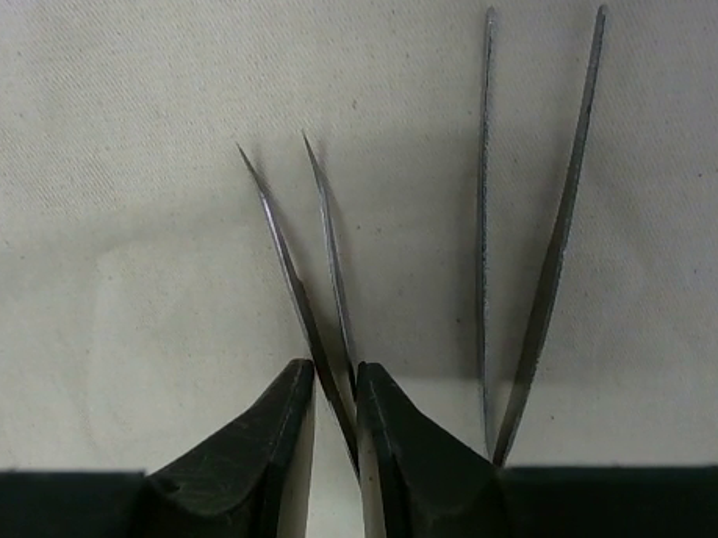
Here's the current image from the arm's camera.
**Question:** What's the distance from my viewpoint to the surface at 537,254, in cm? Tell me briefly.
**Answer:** The surface at 537,254 lies at roughly 14.0cm from the camera.

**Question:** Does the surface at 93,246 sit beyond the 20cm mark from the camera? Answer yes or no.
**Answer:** no

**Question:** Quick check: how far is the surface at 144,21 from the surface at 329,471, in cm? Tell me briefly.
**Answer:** Measured in 3D, the distance from the surface at 144,21 to the surface at 329,471 is 12.3cm.

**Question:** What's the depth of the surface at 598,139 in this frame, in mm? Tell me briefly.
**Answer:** Relative to the camera, the surface at 598,139 sits at a depth of 129mm.

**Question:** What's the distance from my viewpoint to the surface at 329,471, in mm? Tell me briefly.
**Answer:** Along the camera's viewing axis, the surface at 329,471 is 172mm out.

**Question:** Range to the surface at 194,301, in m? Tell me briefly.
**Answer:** Along the camera's viewing axis, the surface at 194,301 is 0.151m out.

